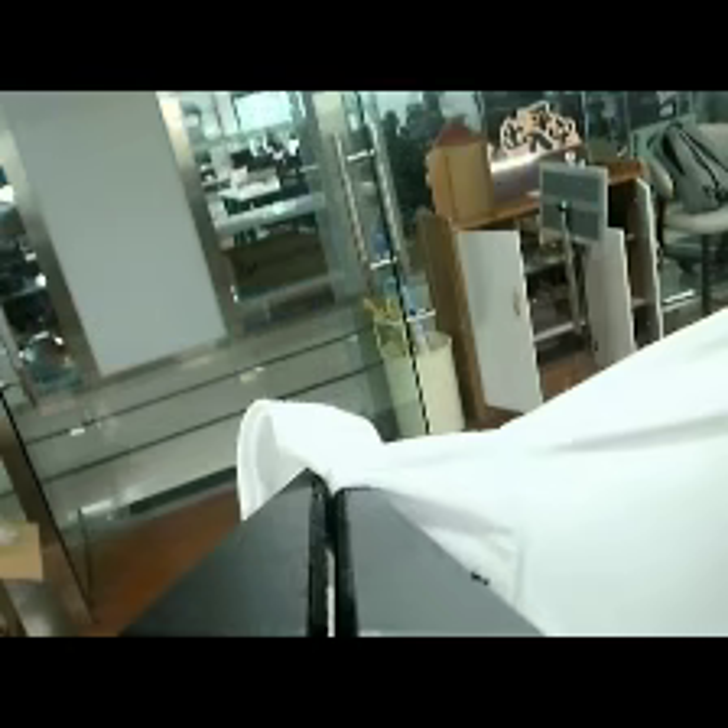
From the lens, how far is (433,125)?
6.247 feet

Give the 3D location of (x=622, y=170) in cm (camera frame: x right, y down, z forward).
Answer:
(70.1, -51.1, 193.3)

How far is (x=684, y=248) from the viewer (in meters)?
2.168

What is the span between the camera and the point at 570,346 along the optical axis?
1.967m

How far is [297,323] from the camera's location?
1886mm

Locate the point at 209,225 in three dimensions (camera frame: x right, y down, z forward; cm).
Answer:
(-29.4, -34.2, 177.1)

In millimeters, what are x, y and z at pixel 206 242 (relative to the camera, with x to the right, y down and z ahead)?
(-302, -306, 1775)

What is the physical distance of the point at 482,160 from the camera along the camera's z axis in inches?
74.37

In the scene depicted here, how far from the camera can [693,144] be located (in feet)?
6.795

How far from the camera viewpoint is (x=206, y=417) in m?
1.869

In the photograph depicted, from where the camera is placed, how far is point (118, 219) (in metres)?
1.694

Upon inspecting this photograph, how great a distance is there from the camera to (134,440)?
183.2cm
